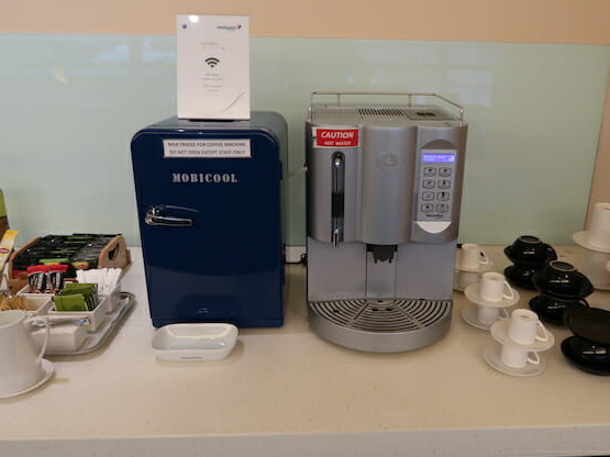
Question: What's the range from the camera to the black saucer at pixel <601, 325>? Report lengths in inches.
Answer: Around 51.7 inches.

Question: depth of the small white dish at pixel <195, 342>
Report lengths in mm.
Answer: Somewhere near 1328 millimetres.

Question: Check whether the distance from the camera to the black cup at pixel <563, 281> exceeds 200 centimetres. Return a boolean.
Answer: false

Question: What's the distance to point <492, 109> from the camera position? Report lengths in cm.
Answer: Roughly 172.8 centimetres.

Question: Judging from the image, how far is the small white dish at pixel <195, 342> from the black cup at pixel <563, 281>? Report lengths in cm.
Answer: They're about 71.7 centimetres apart.

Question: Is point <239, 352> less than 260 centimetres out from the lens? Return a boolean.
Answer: true

